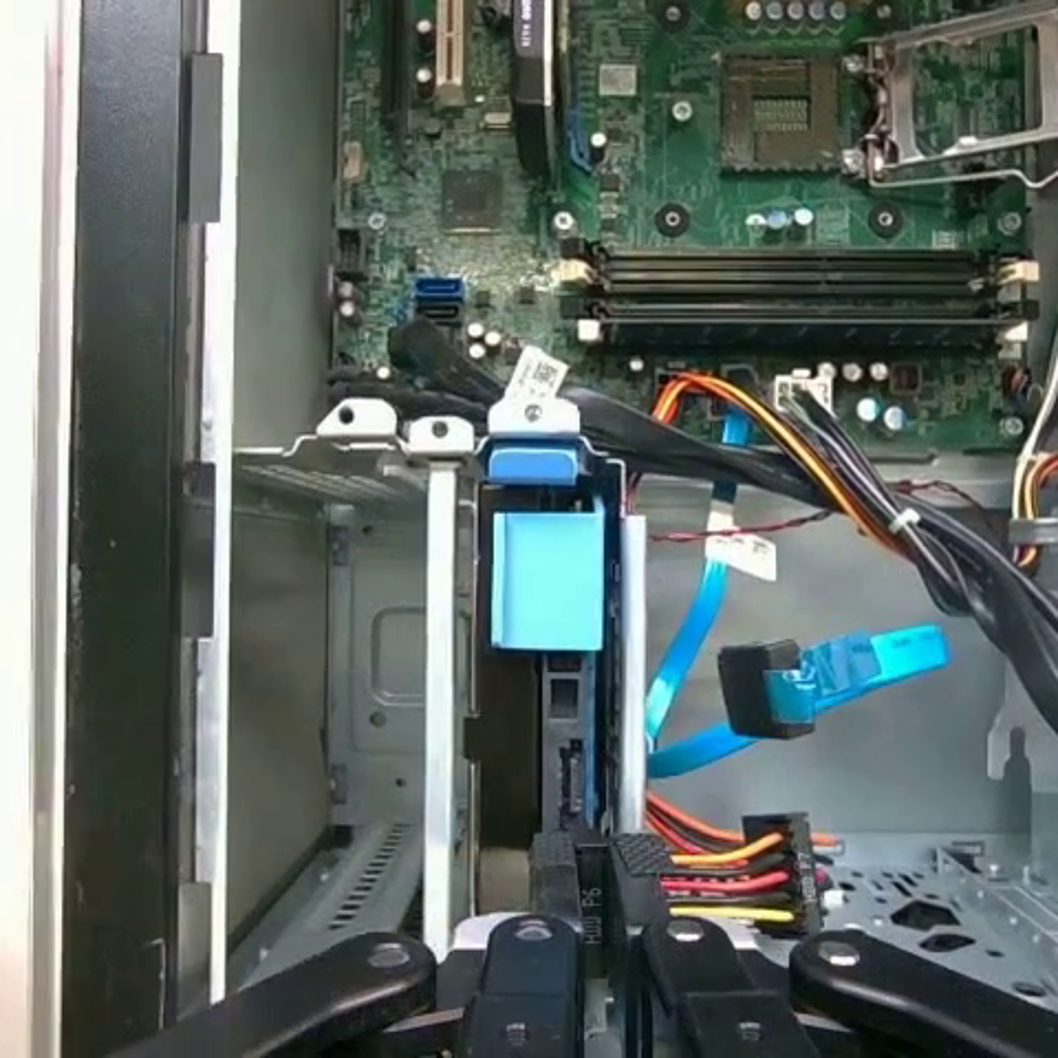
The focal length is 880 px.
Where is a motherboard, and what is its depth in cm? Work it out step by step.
Pixel: (622, 186)
Edge pixels: (338, 229), (1026, 229)
Apparent span = 1026 - 338 = 688 px
Physical span ≈ 24.0 cm
Distance from the camera = focal length · physical span / apparent span = 880 · 24.0 / 688 = 30.7 cm
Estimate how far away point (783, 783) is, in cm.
32.0
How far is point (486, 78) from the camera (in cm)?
31.0
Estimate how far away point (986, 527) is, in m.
0.31
